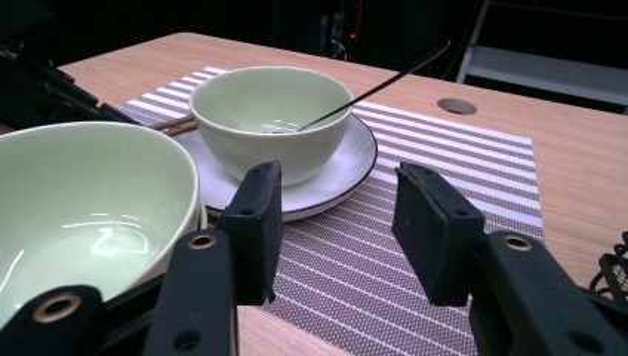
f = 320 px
Give the depth of the worktop near (578, 178) relative to the camera. (in cm)
Answer: ~30 centimetres
Give the depth of the surface at (329, 284) relative to the camera. (in cm)
Answer: ~20 centimetres
Give the depth of the surface at (520, 48) relative to the camera. (in cm)
Answer: ~165 centimetres
Give the depth of the surface at (74, 232) relative to the camera. (in cm)
Answer: ~17 centimetres
Give the depth of the surface at (345, 233) relative to the camera. (in cm)
Answer: ~23 centimetres
